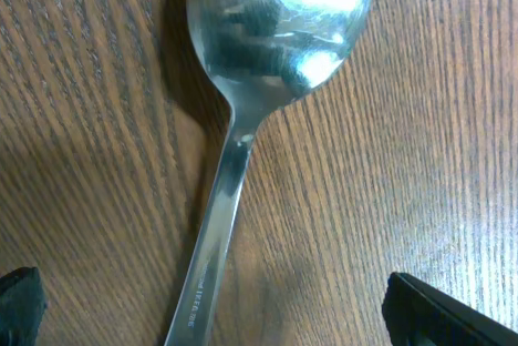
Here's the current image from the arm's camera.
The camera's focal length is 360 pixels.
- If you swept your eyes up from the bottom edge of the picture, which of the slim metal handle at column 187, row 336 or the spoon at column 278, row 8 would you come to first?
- the slim metal handle
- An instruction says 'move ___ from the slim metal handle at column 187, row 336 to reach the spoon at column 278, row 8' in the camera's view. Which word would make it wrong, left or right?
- left
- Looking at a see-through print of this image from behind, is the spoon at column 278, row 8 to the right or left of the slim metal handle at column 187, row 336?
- left
